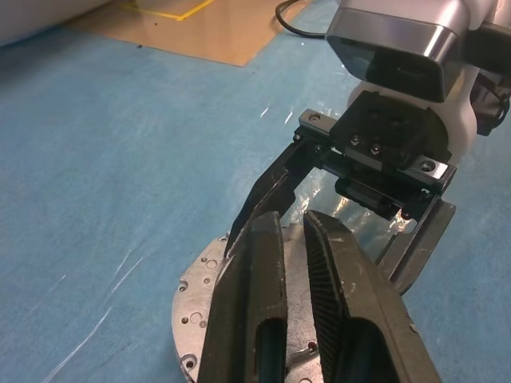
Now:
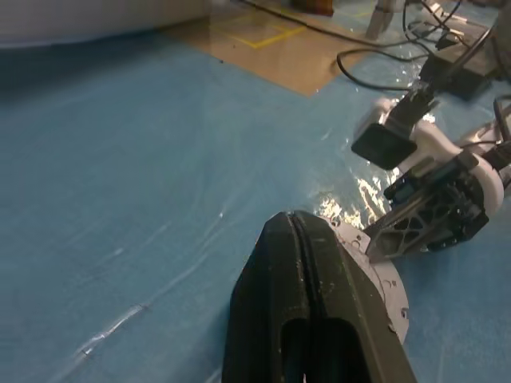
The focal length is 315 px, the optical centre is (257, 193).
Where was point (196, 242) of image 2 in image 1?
[97, 296]
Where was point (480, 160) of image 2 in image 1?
moved
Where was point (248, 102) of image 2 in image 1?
[170, 89]
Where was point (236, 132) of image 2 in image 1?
[154, 131]
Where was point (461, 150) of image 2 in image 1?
moved
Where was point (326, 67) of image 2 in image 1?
[264, 25]
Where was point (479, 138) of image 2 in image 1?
moved
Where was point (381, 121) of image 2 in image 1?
moved
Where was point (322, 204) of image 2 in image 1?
hidden
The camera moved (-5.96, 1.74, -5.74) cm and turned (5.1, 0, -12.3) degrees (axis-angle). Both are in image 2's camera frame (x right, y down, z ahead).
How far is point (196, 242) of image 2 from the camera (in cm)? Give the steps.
Match in image 1: (97, 296)
Lens distortion: small
Without the rotation = (97, 296) rotated by (-5.1, 0, 12.3) degrees = (71, 290)
Disparity in x = 71 - 196 = -125 px
Pixels from centre = 71 - 257 = -186 px
Depth = (focal length × move right - pixels from centre × move ahead) / disparity = (315 × (-5.96) - (-186) × (-5.74)) / (-125) = (-1877.4 - 1067.64) / (-125) = -2945.04 / (-125) = 23.6 cm
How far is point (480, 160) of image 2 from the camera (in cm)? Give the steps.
Match in image 1: it moved, so can't triangulate
Depth ≈ 19.7 cm
